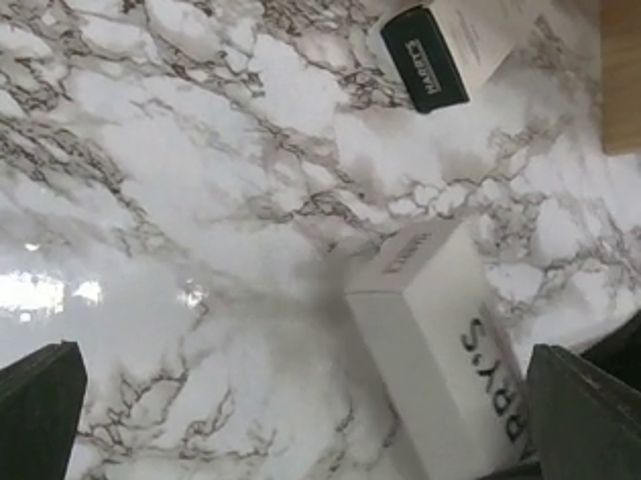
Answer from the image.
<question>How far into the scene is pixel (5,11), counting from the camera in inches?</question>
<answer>From the viewpoint of this photo, pixel (5,11) is 10.9 inches away.</answer>
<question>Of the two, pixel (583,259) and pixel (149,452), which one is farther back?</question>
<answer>In terms of distance to the camera, between pixel (583,259) and pixel (149,452) the larger belongs to pixel (583,259).</answer>
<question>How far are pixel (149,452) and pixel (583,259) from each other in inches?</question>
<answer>Between pixel (149,452) and pixel (583,259), the distance is 15.7 inches.</answer>
